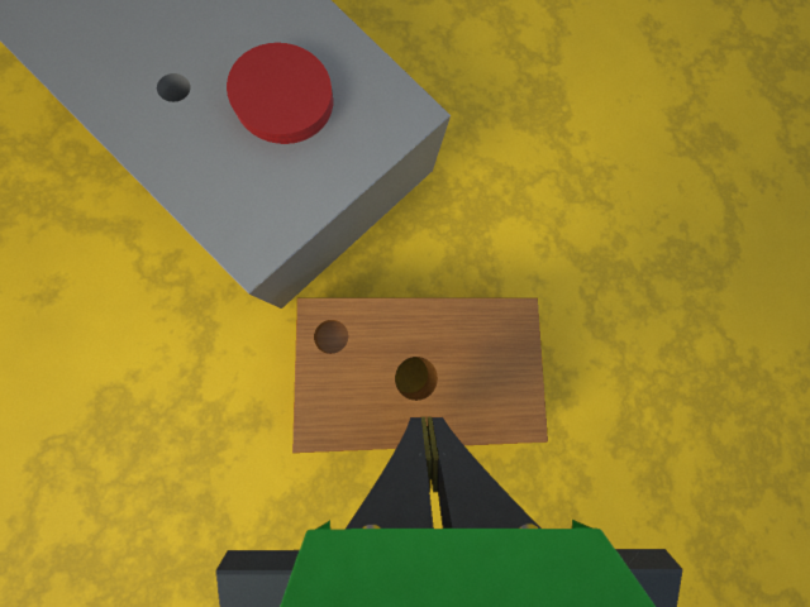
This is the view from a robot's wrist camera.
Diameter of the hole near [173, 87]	0.6 inches
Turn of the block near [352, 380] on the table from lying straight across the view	1 degree
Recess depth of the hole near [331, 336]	0.4 inches
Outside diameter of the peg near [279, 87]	1.9 inches
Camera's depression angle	80 degrees
